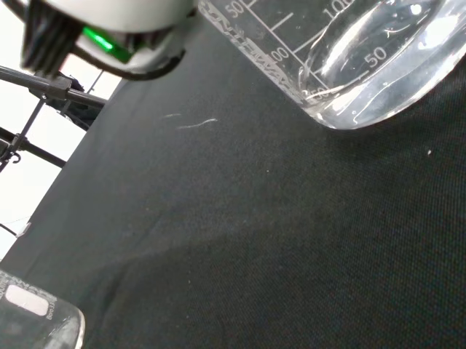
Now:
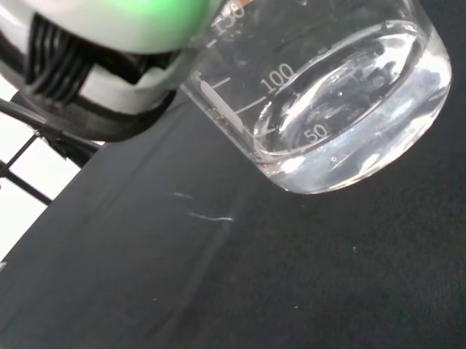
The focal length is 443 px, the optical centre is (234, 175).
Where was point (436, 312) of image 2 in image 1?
[402, 129]
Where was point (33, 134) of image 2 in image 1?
[40, 99]
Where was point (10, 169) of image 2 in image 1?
[26, 139]
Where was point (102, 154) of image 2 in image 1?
[108, 106]
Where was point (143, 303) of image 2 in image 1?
[137, 215]
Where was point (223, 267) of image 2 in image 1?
[206, 162]
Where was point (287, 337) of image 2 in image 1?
[260, 201]
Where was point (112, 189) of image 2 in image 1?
[115, 132]
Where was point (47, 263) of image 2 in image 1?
[62, 210]
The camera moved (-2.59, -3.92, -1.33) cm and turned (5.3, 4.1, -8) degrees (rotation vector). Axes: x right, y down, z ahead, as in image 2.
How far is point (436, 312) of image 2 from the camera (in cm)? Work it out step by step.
In image 1: (402, 129)
Lens distortion: small
Corrected for the turn = (402, 129) rotated by (-5.3, -4.1, 8) degrees = (368, 192)
Parallax in y = 192 − 312 = -120 px
Pixels from centre = 192 − 175 = 17 px
Depth = (focal length × move down − pixels from centre × move ahead) ÷ parallax = (443 × (-3.92) − 17 × (-1.33)) ÷ (-120) = (-1736.56 − (-22.61)) ÷ (-120) = -1713.95 ÷ (-120) = 14.3 cm
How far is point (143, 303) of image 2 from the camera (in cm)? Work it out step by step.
In image 1: (137, 215)
Lens distortion: small
Corrected for the turn = (137, 215) rotated by (-5.3, -4.1, 8) degrees = (94, 241)
Parallax in y = 241 − 303 = -62 px
Pixels from centre = 241 − 175 = 66 px
Depth = (focal length × move down − pixels from centre × move ahead) ÷ parallax = (443 × (-3.92) − 66 × (-1.33)) ÷ (-62) = (-1736.56 − (-87.78)) ÷ (-62) = -1648.78 ÷ (-62) = 26.6 cm
